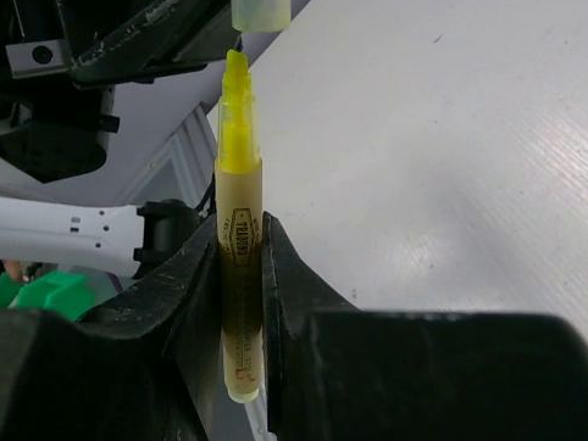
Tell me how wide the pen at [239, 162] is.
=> 1.0 cm
